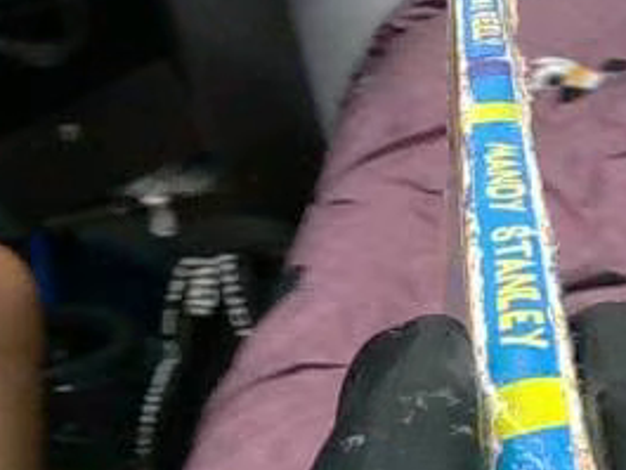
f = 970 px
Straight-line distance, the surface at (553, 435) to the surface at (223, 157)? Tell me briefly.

Straight line: 41.3 inches.

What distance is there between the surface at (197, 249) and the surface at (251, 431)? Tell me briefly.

About 20.1 inches.

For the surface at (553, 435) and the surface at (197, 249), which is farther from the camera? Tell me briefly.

The surface at (197, 249), I'd say.

